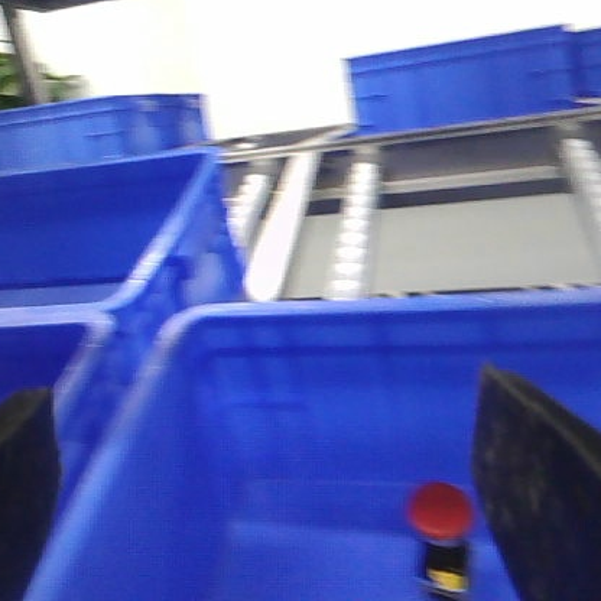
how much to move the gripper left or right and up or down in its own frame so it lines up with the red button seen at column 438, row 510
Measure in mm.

To line the gripper up with the red button seen at column 438, row 510 in its own frame, it should move 107 mm to the right and 231 mm down.

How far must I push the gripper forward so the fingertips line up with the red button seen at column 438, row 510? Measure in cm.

24.6 cm more.

